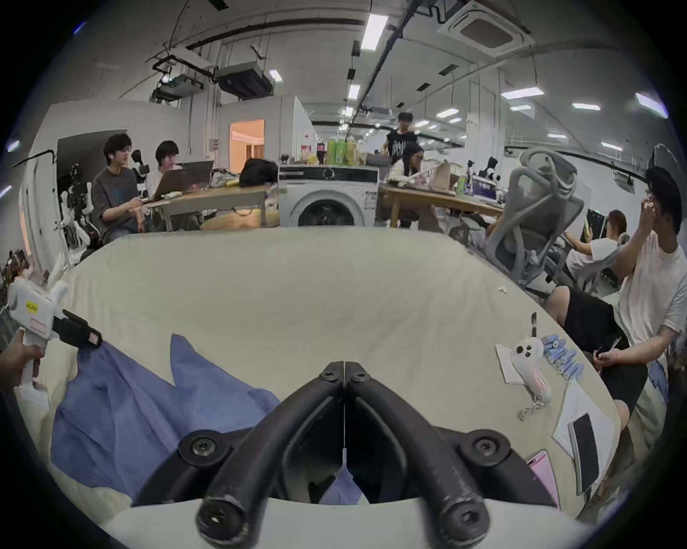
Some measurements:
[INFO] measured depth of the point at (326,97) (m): 5.53
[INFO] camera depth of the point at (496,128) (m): 3.76
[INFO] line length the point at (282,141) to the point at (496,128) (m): 6.30
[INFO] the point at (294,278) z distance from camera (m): 0.48
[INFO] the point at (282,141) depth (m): 4.83
